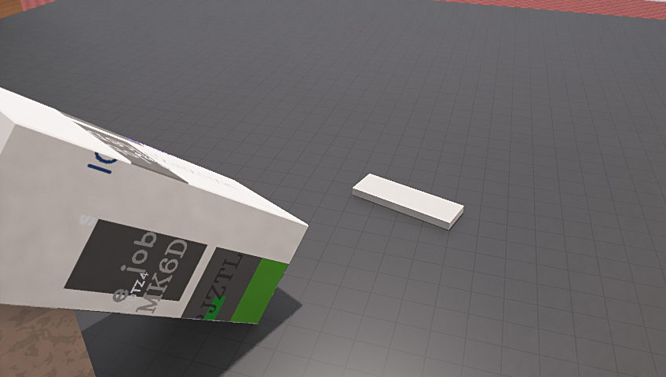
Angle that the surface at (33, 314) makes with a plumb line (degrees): 89 deg
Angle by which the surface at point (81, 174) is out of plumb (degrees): 0 deg
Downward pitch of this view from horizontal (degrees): 32 deg
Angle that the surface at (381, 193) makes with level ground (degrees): 2 deg
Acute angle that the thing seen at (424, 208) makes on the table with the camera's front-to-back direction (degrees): 57 deg
